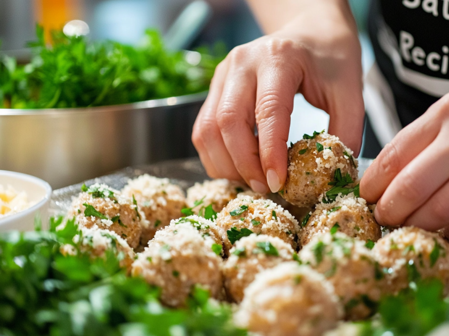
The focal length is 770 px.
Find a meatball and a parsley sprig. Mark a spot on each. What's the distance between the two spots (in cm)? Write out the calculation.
Meatball: pixel (180, 265), depth ≈ 35.0 cm
Parsley sprig: pixel (341, 187), depth ≈ 41.5 cm
Offset in the image plane ≈ 8.7 cm
Depth offset = 41.5 − 35.0 = 6.5 cm
Distance = √(offset in the image plane² + depth offset²) = √(8.7² + 6.5²) = 10.9 cm
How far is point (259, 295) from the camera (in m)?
0.324
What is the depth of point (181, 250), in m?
0.353
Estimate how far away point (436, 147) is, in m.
0.363
